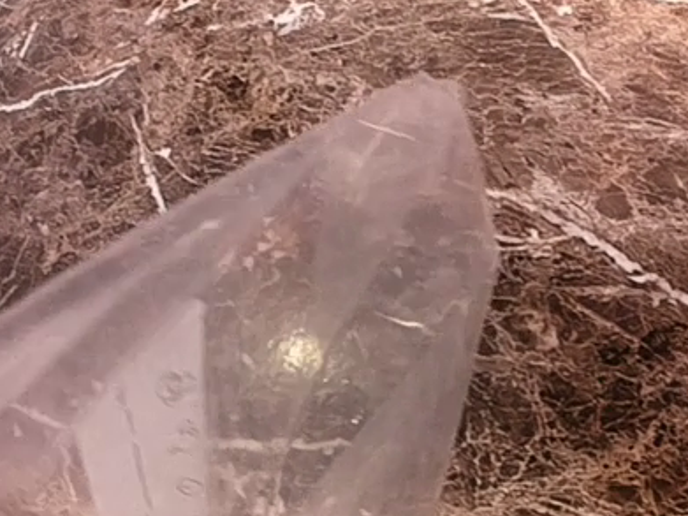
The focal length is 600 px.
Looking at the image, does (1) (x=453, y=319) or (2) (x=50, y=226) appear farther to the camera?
(2) (x=50, y=226)

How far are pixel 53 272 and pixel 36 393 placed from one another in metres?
0.075

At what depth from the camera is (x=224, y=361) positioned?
0.942 ft

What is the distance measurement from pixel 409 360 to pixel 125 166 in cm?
21.3

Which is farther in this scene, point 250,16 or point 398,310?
point 250,16

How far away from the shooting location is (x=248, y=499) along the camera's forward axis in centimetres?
25.8

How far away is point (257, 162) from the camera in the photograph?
0.318 meters

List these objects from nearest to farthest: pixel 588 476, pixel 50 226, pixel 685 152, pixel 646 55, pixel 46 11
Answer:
1. pixel 588 476
2. pixel 685 152
3. pixel 646 55
4. pixel 50 226
5. pixel 46 11

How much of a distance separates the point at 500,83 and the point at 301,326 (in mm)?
154

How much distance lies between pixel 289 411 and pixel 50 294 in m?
0.178

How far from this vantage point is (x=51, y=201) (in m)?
0.366

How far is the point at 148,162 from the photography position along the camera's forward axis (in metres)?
0.345

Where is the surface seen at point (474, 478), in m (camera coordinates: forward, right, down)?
(0.228, 0.053, 0.088)

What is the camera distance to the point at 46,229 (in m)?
0.359

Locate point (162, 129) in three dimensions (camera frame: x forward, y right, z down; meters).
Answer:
(0.351, -0.110, -0.079)

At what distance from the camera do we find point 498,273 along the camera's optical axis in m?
0.255

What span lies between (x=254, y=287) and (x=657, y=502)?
0.682 ft

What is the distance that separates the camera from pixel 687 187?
23.9 cm

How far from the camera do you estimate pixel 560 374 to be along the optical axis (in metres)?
0.232

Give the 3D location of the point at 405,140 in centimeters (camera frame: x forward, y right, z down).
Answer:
(29.4, 3.0, -5.8)

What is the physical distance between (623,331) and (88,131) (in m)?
0.342

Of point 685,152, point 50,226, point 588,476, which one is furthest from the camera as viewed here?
point 50,226

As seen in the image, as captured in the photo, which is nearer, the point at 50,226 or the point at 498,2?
the point at 498,2
